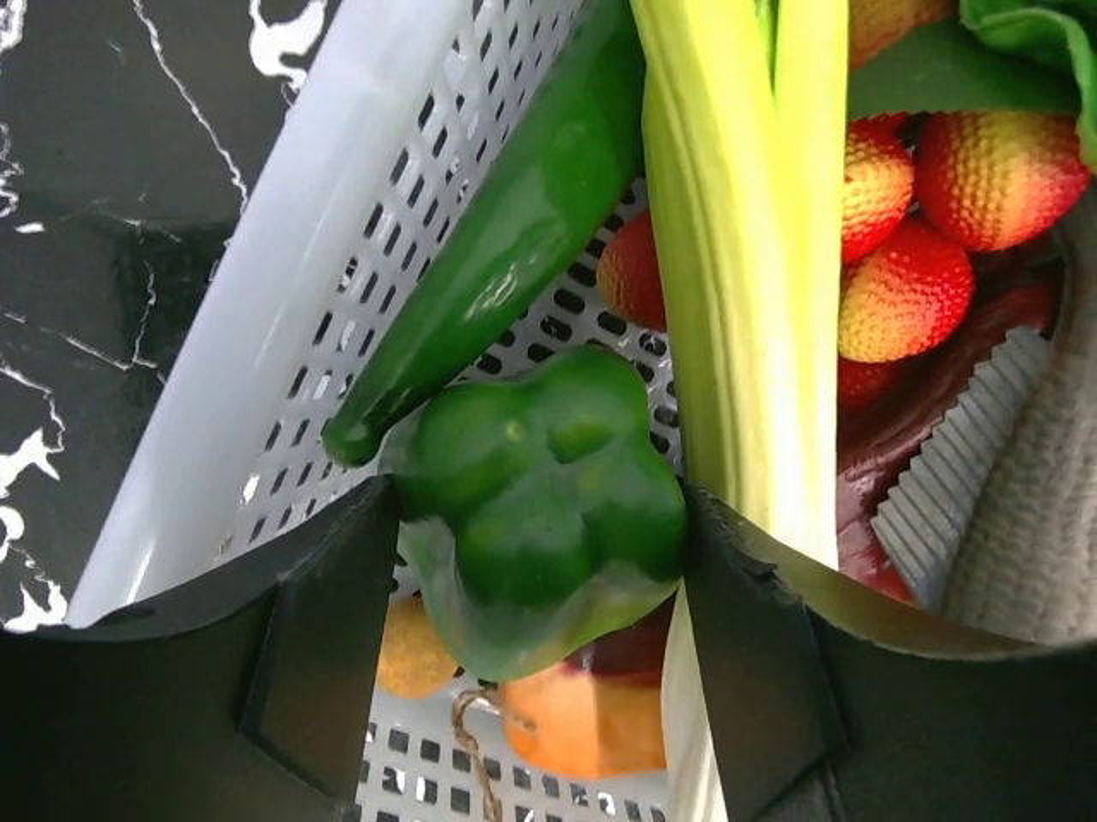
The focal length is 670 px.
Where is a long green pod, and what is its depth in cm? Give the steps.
Pixel: (515, 225)
Edges: (460, 218), (555, 276)
Size in pixels = √((555 − 460)² + (276 − 218)²) = 111 px
Actual size ≈ 2.2 cm
Distance from the camera = focal length × actual size / size in pixels = 670 × 2.2 / 111 = 13.3 cm
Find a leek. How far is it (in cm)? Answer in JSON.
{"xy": [737, 257], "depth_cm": 11.6}
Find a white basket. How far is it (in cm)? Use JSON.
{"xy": [257, 343], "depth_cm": 10.3}
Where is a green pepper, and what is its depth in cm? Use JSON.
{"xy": [549, 565], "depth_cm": 11.9}
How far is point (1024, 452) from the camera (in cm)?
16.2
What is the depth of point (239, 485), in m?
0.117
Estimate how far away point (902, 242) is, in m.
0.161
